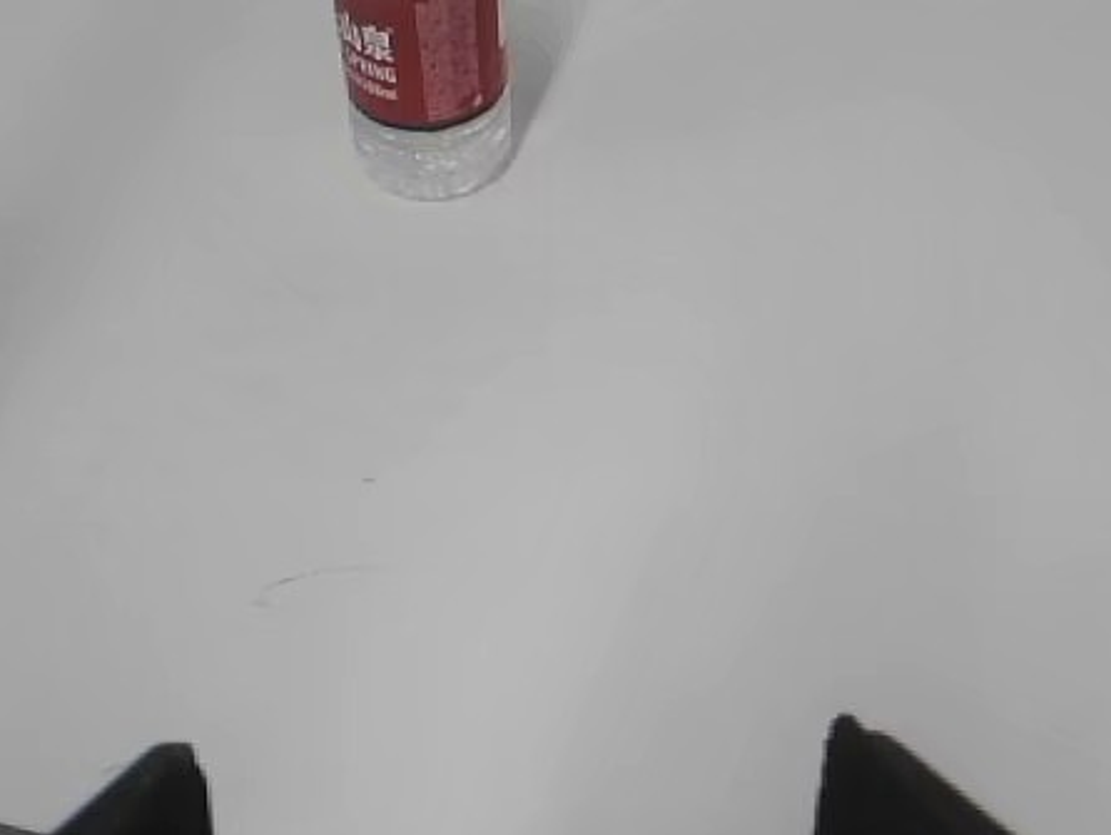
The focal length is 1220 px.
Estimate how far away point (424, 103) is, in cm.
43.9
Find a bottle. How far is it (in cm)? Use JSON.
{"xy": [427, 61], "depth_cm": 42.6}
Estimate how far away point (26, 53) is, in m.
0.543
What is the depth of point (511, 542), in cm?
39.1
